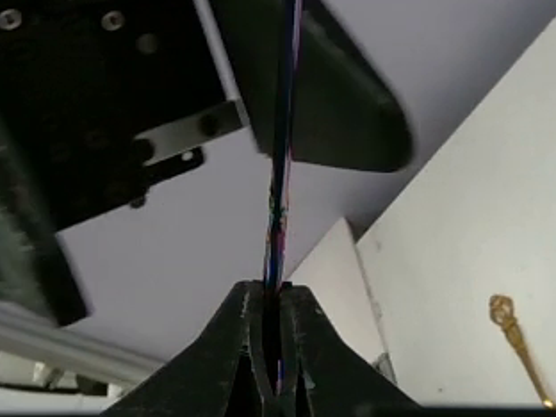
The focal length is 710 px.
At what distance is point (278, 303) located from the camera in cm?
12.8

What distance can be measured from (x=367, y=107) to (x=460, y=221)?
485mm

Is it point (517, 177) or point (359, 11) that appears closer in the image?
point (517, 177)

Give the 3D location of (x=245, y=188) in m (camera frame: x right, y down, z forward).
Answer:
(-0.033, -0.021, 0.713)

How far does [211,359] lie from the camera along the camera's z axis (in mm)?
98

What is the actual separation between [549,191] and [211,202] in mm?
336

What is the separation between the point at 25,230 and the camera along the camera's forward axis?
0.366 feet

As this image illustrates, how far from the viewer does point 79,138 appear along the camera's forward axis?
0.584 feet

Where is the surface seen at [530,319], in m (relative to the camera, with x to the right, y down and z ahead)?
(0.175, 0.077, 0.488)

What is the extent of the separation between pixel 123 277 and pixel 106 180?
614 millimetres

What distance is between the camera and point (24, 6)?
17.4cm

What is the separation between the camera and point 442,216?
61.4 centimetres

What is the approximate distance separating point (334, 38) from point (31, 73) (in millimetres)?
81

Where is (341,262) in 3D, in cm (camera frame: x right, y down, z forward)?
(6.4, 5.5, 71.6)

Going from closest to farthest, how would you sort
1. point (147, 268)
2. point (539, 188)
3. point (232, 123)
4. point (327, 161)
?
point (327, 161) → point (232, 123) → point (539, 188) → point (147, 268)

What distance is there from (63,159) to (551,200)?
0.421 metres

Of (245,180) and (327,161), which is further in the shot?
(245,180)

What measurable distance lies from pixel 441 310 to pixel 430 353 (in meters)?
0.035

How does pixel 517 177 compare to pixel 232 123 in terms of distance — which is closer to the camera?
pixel 232 123

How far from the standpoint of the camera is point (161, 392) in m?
0.087

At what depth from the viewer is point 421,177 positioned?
2.184 feet

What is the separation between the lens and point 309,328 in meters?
0.112

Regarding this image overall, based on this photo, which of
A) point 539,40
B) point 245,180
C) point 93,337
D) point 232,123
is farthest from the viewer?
point 93,337
